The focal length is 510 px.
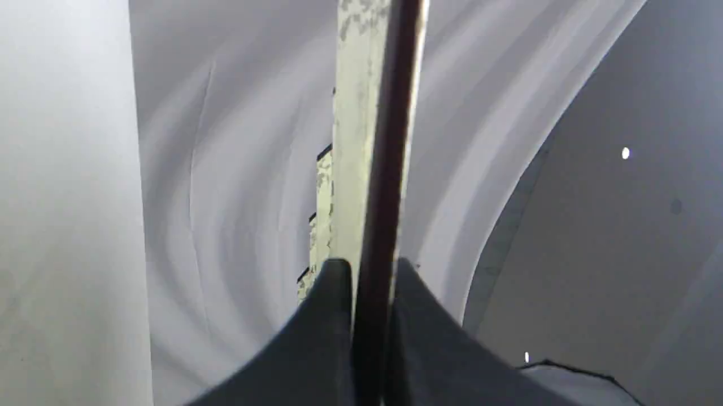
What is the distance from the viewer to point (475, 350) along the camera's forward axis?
0.250ft

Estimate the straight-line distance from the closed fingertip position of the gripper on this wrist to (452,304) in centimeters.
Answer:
151.8

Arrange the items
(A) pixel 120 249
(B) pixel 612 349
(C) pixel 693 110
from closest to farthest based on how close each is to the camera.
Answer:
(A) pixel 120 249 < (C) pixel 693 110 < (B) pixel 612 349

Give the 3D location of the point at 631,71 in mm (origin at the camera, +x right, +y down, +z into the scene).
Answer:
(1617, -600, 3012)

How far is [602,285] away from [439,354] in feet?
14.291

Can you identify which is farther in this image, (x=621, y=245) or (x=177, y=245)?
(x=621, y=245)

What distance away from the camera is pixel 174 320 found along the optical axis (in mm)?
1431

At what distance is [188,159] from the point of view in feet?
3.997

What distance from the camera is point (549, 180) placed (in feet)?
13.146

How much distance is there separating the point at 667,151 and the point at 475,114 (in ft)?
7.717

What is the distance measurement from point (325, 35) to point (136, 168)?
2.753 ft

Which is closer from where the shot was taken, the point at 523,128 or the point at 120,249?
the point at 120,249

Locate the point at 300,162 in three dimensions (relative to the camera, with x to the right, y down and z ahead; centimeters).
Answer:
(-13.8, -2.7, 127.6)

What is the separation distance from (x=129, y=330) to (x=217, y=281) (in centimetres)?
104.5

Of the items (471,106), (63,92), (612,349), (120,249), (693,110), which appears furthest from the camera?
(612,349)

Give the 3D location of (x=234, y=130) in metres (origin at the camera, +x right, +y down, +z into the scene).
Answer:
(-0.288, -0.102, 1.207)

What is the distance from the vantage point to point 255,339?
1520mm

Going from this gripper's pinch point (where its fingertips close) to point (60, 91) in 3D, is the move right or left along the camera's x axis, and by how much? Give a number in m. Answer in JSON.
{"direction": "left", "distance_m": 0.136}

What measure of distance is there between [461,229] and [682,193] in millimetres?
2313

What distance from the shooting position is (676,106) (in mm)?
2858

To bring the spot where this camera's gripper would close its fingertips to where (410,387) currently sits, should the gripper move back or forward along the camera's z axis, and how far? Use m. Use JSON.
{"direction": "back", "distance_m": 0.056}

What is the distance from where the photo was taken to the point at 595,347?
4.166 m

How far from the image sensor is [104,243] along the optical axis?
309mm

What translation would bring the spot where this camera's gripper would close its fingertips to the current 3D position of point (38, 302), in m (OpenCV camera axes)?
(-0.147, 0.030, 0.114)

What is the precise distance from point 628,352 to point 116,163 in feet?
14.635

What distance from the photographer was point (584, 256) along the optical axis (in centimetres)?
396.5
